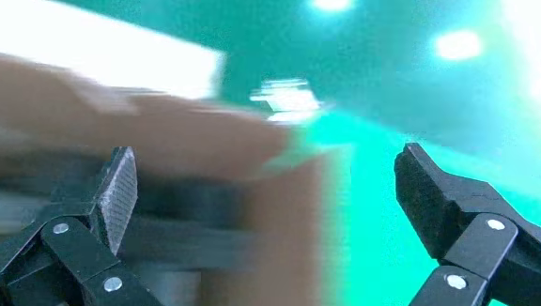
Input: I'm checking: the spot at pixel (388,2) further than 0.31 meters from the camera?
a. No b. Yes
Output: b.
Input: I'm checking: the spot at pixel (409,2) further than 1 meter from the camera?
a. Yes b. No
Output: b.
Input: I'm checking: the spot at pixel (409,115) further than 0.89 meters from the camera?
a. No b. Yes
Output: a.
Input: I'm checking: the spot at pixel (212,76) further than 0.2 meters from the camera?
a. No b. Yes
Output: b.
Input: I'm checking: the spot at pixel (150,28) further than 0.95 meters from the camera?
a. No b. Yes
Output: a.
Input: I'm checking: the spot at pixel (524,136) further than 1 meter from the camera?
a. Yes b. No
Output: b.
